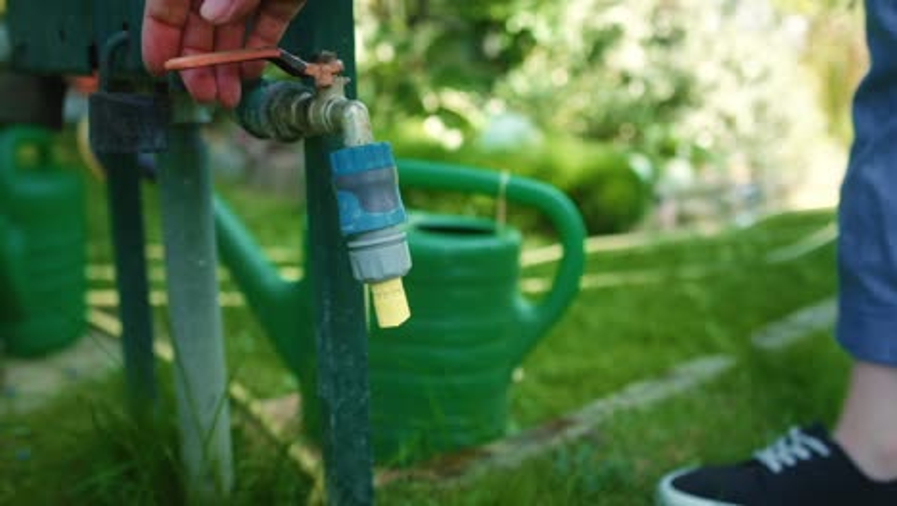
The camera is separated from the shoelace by 142 centimetres.
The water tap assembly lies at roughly 103 centimetres from the camera.
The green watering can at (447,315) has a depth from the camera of 159 centimetres.
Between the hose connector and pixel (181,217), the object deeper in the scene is pixel (181,217).
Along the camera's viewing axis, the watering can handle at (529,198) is 156 centimetres out.
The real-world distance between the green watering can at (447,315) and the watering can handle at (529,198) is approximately 16 centimetres.
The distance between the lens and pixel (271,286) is 160 centimetres.
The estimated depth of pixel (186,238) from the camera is 132 centimetres.
